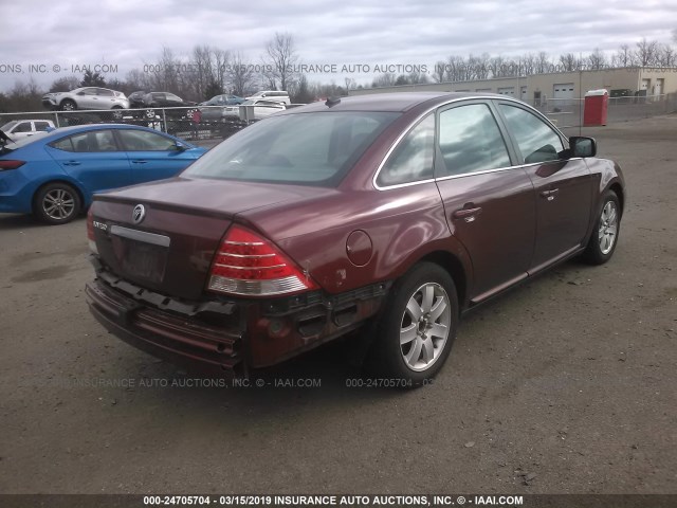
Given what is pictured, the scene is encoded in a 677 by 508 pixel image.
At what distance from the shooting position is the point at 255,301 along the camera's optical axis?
8.25 feet

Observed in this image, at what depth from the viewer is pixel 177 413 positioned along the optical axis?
315cm

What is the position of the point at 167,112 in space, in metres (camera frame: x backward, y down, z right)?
(-19.38, -4.89, -5.91)

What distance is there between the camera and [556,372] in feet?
11.3

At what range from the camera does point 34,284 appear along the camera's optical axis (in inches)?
218

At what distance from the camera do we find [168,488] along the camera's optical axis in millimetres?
2516

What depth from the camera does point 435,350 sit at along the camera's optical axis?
3.37m

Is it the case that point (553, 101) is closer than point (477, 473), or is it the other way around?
point (477, 473)

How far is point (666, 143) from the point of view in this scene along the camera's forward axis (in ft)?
59.5

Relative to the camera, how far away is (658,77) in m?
63.8

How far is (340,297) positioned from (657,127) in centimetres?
2872

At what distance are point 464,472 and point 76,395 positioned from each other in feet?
7.54

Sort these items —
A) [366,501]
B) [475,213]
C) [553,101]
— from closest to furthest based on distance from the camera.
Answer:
[366,501]
[475,213]
[553,101]

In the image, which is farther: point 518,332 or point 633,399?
point 518,332

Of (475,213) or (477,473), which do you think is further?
(475,213)

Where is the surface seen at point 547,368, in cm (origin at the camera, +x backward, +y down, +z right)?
(-349, 72, 130)

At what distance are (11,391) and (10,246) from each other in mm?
4416

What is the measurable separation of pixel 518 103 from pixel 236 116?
17433 millimetres

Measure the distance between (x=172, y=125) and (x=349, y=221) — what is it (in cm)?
1801

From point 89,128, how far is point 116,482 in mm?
7184

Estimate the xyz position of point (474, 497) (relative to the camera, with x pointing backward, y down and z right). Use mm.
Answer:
(-2402, 1046, 583)

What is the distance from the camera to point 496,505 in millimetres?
2387

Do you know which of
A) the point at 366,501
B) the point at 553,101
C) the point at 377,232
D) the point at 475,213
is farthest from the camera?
the point at 553,101
